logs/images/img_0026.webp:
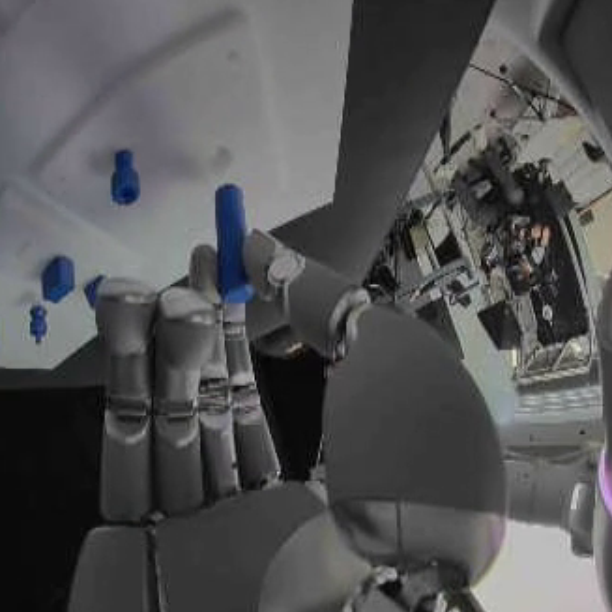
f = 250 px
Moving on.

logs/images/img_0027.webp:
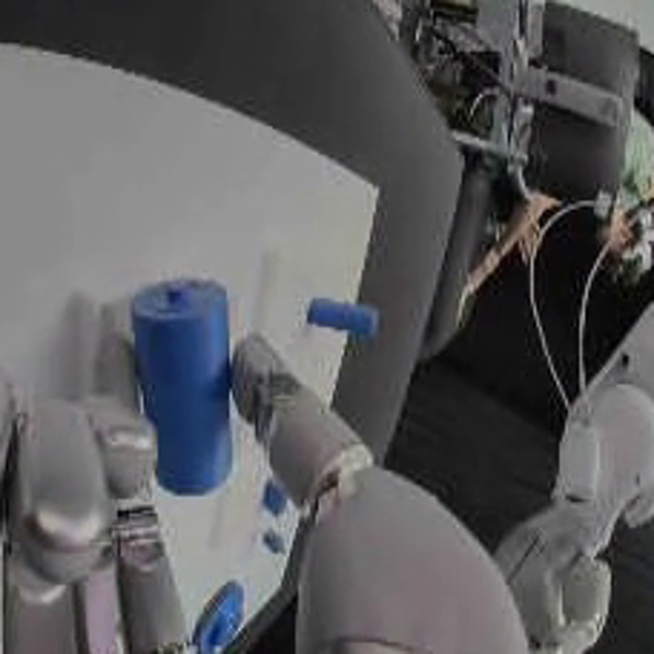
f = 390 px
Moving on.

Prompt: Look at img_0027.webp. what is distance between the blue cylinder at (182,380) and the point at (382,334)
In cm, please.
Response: 38.7 centimetres

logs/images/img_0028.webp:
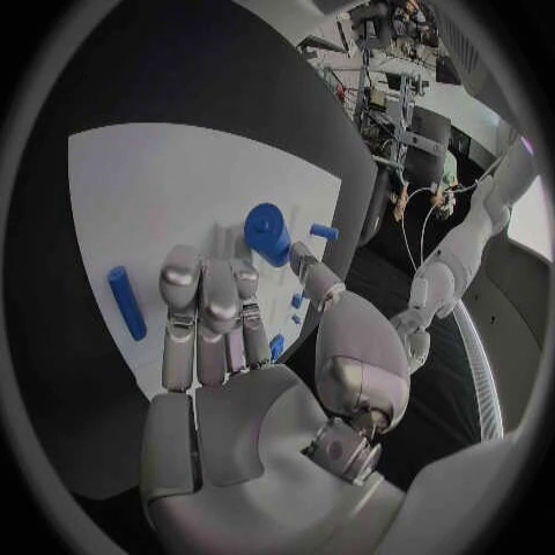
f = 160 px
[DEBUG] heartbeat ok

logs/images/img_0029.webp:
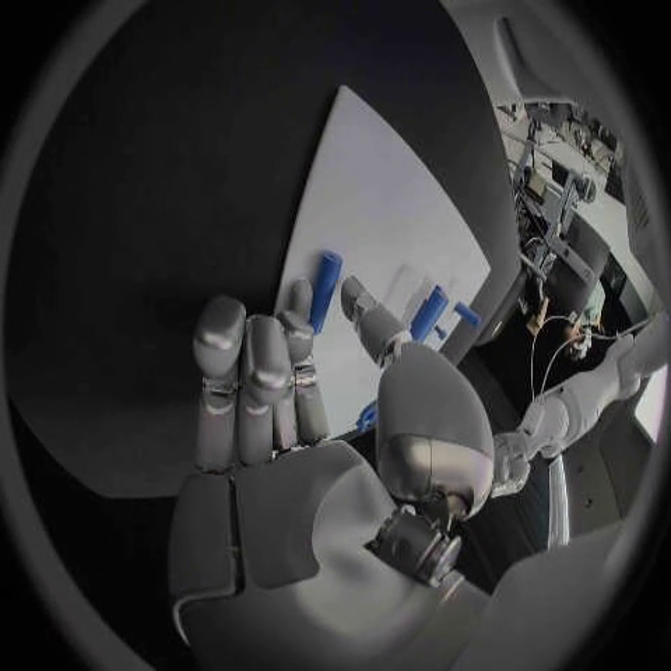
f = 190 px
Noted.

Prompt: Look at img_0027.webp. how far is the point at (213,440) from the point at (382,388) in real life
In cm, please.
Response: 46.5 centimetres

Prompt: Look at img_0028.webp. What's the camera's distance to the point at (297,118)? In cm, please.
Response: 14.4 centimetres

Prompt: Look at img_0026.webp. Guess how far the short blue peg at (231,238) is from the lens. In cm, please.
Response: 11.8 centimetres

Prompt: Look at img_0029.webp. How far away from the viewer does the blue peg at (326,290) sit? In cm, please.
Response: 11.3 centimetres

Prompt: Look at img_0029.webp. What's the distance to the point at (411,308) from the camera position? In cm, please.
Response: 20.5 centimetres

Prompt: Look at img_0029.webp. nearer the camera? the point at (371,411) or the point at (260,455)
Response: The point at (260,455)

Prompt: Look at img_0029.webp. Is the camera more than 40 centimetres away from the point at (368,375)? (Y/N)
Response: N

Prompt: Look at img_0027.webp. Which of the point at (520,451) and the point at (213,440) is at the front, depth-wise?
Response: The point at (213,440)

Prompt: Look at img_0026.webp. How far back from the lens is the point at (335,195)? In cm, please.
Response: 23.7 centimetres

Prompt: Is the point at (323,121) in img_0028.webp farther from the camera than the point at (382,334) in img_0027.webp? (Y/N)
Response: N

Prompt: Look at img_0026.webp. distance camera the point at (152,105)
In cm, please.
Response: 8.5 centimetres

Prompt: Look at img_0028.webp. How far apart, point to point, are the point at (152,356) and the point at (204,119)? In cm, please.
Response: 17.9 centimetres

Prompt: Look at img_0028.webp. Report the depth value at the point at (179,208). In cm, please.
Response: 10.0 centimetres

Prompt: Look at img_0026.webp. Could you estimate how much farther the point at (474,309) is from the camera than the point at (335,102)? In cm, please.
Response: 267.0 centimetres

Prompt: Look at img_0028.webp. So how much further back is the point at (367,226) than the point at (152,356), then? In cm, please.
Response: 119.1 centimetres

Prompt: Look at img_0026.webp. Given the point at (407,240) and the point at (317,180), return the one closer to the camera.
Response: The point at (317,180)

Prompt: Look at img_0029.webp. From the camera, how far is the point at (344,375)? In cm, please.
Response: 22.8 centimetres

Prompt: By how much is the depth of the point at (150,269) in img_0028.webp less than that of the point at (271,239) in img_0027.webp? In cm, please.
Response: 11.0 centimetres

